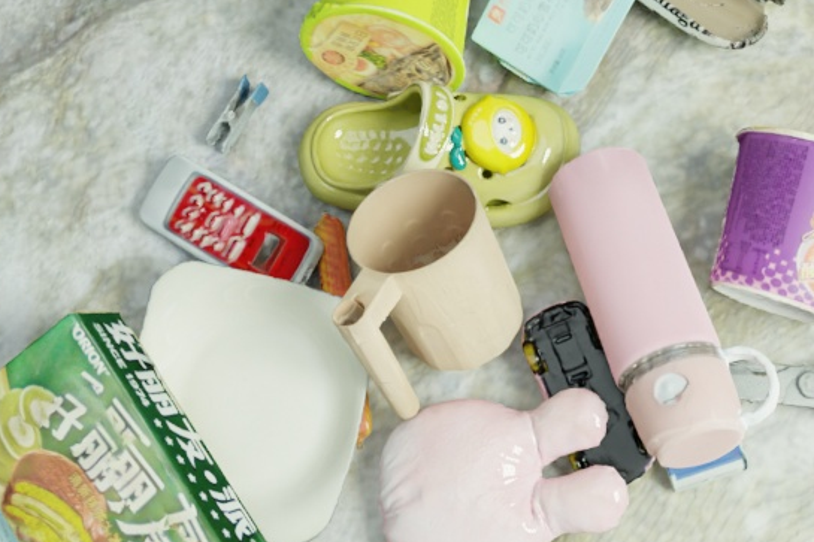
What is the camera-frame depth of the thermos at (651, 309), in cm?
82.0
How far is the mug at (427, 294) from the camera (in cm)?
83.9
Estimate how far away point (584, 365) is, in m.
0.843
